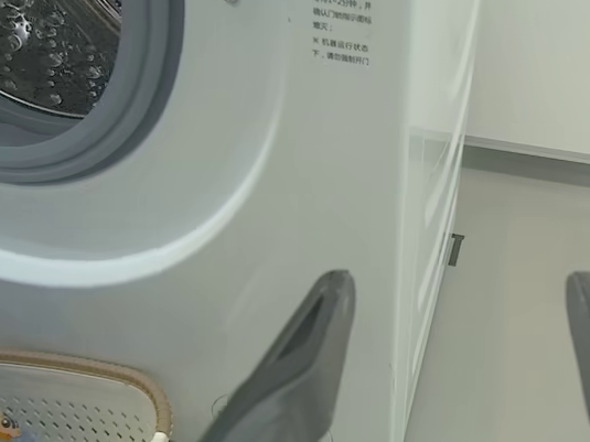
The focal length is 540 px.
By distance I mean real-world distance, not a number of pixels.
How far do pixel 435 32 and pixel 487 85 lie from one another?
2.204ft

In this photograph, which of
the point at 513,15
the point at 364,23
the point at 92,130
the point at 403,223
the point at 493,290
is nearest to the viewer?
the point at 364,23

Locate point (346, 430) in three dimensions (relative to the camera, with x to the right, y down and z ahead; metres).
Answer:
(0.040, 0.173, 0.438)

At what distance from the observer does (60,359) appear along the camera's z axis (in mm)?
478

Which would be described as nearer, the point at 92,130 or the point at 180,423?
the point at 92,130

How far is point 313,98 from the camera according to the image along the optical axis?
0.296m

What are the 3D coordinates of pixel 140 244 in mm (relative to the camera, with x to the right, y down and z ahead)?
(-103, 17, 414)

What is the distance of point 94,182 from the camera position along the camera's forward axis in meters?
0.403

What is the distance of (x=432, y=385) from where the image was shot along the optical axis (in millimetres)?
596

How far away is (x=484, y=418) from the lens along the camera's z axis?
54.4cm

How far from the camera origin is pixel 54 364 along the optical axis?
48.2 centimetres

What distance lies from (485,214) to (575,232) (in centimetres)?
15.7

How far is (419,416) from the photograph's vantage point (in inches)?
22.00

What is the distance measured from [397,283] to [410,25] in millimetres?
153

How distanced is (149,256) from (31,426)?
230mm

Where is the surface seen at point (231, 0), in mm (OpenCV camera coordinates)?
(-30, -111, 304)

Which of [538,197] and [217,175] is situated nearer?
[217,175]

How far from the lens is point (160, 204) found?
391 millimetres

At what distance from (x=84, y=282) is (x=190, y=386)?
0.114 metres

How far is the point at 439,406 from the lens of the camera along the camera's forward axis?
0.568m

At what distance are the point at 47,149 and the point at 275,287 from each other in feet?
0.541

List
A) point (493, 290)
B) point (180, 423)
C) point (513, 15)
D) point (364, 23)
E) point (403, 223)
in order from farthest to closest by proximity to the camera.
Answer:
point (513, 15) > point (493, 290) > point (180, 423) > point (403, 223) > point (364, 23)

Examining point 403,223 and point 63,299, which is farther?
point 63,299
